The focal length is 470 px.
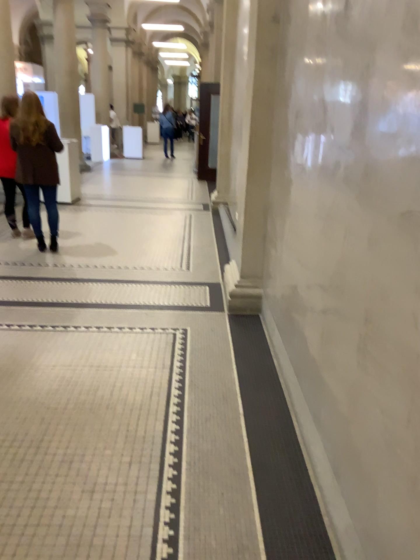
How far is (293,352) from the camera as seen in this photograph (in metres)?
2.48

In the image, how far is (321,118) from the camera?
2039mm

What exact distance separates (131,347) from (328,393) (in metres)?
1.68

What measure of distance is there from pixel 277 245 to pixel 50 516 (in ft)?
6.14

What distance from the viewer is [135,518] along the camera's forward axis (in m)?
1.85

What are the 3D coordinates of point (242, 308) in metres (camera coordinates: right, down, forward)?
(0.26, 0.25, 3.81)

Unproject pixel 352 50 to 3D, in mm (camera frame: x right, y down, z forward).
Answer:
(507, -818, 1674)

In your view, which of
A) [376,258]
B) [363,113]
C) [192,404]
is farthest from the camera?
[192,404]

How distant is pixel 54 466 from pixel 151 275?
8.46ft

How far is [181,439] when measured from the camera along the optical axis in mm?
2312

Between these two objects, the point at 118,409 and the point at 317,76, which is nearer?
the point at 317,76

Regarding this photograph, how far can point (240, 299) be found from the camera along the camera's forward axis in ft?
12.6

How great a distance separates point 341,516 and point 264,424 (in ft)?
2.56

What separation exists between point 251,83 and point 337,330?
87.8 inches

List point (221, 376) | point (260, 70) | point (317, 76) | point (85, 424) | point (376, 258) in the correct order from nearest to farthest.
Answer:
point (376, 258) → point (317, 76) → point (85, 424) → point (221, 376) → point (260, 70)

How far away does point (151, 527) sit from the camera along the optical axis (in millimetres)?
1816

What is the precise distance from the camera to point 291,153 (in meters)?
2.64

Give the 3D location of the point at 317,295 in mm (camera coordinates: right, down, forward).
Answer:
(467, 75, 2051)

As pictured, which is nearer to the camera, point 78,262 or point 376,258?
point 376,258

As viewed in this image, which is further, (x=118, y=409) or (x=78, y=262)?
(x=78, y=262)

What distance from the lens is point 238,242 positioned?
12.3 ft

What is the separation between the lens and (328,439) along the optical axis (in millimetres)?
1846

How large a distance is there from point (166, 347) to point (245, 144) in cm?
160
